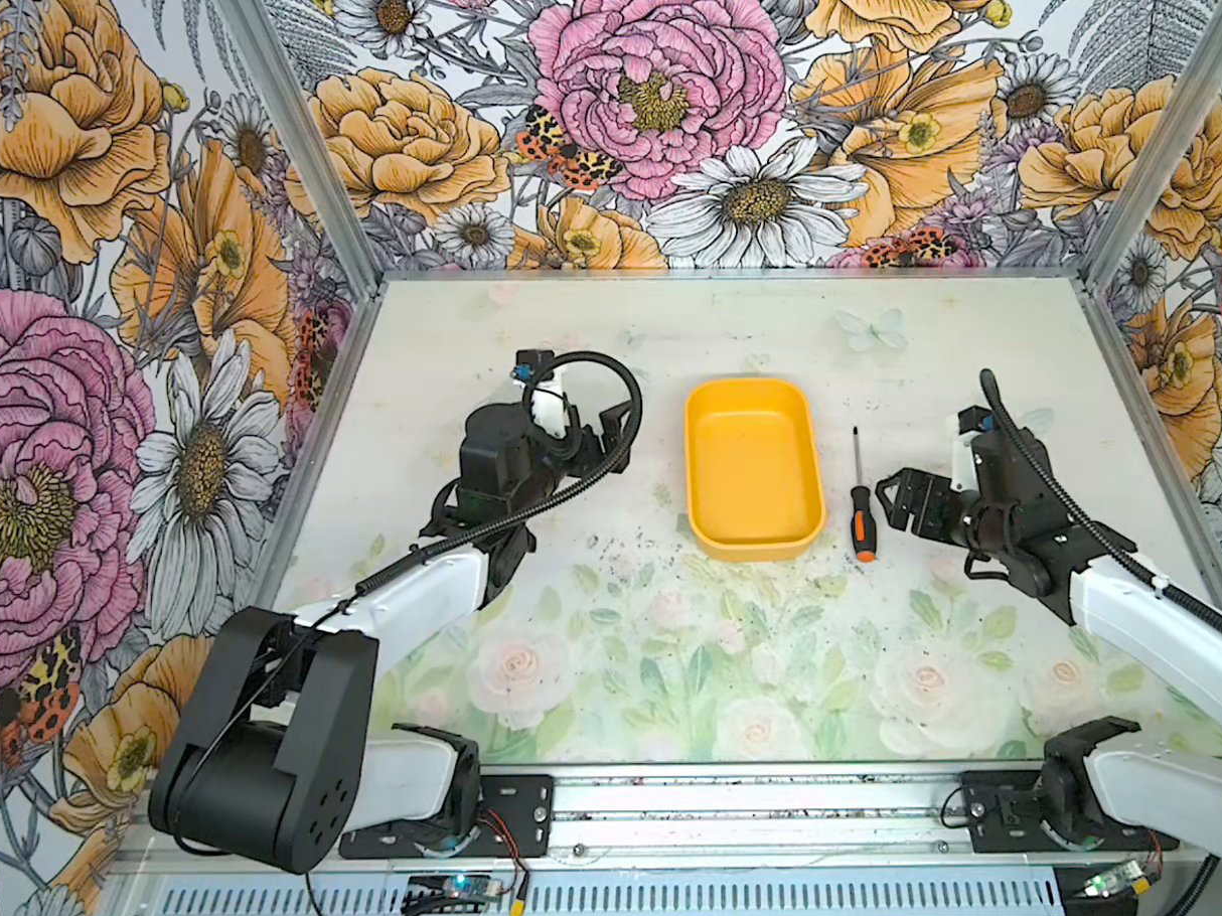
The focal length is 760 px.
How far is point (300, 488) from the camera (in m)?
1.05
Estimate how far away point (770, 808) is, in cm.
76.9
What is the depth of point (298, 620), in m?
0.48
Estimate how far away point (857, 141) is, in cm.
109.7
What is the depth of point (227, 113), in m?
0.92
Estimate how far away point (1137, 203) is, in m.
1.15
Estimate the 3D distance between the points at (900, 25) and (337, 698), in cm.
92.3
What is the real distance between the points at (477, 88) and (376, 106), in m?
0.14
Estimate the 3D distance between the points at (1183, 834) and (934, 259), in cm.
87.2
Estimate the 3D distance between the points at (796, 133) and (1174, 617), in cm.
75.9
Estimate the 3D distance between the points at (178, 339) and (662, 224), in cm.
65.7
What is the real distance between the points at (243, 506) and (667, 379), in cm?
56.2
